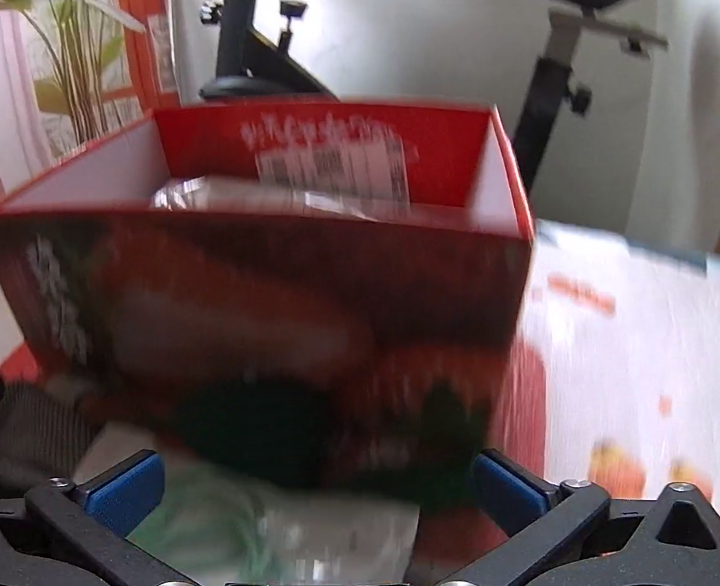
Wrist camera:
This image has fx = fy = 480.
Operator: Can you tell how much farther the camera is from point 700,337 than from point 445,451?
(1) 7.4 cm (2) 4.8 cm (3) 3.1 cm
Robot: 1
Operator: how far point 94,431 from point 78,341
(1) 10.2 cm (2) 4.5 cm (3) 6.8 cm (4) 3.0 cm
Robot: 3
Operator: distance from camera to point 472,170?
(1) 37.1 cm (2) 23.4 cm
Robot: 1
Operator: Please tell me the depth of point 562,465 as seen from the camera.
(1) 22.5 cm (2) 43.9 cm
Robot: 1
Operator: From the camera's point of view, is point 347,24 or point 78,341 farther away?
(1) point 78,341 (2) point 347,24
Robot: 2
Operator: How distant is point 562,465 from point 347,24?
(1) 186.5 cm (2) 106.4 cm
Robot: 2
